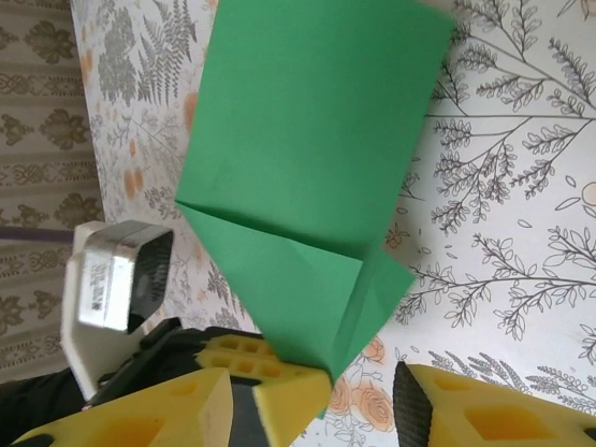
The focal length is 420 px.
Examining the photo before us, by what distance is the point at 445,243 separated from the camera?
0.20 metres

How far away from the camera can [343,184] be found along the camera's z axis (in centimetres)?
17.0

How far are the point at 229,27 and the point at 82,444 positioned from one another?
147 mm

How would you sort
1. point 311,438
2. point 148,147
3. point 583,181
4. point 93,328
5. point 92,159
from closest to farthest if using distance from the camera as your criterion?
point 583,181 → point 93,328 → point 311,438 → point 148,147 → point 92,159

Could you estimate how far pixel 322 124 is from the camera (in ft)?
0.54

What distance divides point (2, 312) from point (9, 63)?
0.39m

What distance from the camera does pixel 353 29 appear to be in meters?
0.16

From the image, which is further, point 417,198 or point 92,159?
point 92,159

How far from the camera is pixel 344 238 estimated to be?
0.573 feet

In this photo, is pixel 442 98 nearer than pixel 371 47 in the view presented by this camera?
No

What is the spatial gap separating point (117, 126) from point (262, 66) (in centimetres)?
44.7

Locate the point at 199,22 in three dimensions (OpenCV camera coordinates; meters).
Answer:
(-0.081, -0.165, 0.344)

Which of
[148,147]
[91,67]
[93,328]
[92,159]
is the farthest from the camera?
[92,159]

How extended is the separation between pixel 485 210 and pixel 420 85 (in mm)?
60

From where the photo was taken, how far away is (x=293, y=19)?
157mm

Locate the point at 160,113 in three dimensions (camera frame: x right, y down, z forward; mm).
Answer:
(-141, -113, 434)

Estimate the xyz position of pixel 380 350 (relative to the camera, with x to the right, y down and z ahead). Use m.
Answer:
(0.048, 0.074, 0.241)

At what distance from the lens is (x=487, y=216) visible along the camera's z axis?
7.03 inches

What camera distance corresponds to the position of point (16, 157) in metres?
0.67

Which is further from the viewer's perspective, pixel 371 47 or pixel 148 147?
pixel 148 147

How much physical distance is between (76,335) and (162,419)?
14.2 cm

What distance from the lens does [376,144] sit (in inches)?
6.59
